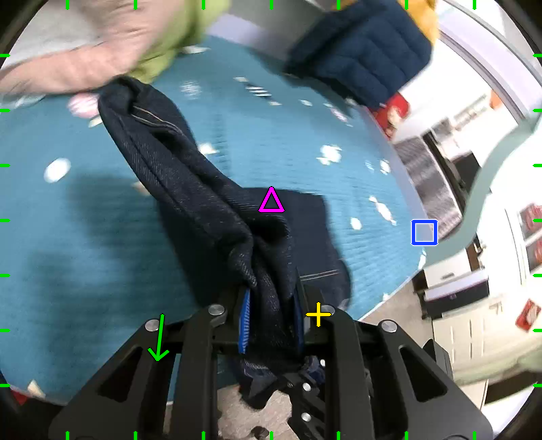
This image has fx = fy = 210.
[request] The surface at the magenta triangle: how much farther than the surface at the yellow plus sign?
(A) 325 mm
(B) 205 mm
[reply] (A)
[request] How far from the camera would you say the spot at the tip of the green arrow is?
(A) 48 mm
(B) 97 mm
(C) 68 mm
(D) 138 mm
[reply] (A)
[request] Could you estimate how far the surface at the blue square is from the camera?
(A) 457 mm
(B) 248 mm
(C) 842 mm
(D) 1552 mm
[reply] (C)
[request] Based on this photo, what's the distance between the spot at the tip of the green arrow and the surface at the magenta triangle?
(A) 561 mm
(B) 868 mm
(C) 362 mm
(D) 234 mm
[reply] (C)
